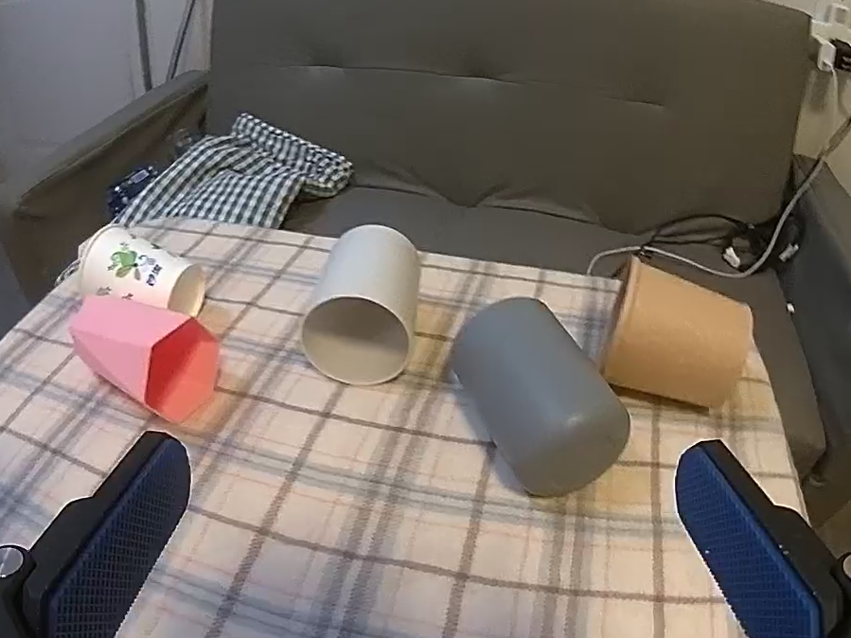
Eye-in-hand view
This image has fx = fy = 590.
To slide the plaid cloth at pixel [244, 175] toward the centre of the photo, which side of it should you push on, right or left?
(1) right
(2) left

(2) left

Claim one: the tan cup at pixel [681, 342] sits left of the plain white cup at pixel [360, 320]. Claim two: the tan cup at pixel [681, 342] sits right of the plain white cup at pixel [360, 320]. Which claim is false, the first claim or the second claim?
(1) the first claim
(2) the second claim

(1) the first claim

If the tan cup at pixel [681, 342] slid into the plain white cup at pixel [360, 320], which way would the plain white cup at pixel [360, 320] get knocked from the camera's view, right or left?
(1) right
(2) left

(2) left

